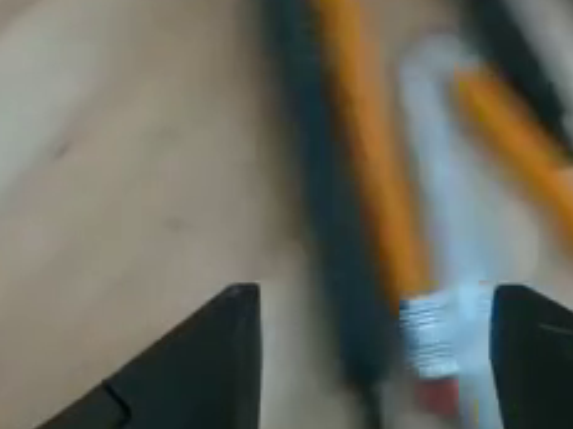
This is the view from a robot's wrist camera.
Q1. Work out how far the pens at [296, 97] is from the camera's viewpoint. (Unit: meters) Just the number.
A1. 0.155

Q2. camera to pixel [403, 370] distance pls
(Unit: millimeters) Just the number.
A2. 154

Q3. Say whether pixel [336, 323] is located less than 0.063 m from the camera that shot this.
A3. No.

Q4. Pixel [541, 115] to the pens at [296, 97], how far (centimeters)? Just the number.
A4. 5.3

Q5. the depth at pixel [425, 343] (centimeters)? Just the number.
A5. 15.3

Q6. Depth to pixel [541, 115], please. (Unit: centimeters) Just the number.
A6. 16.6

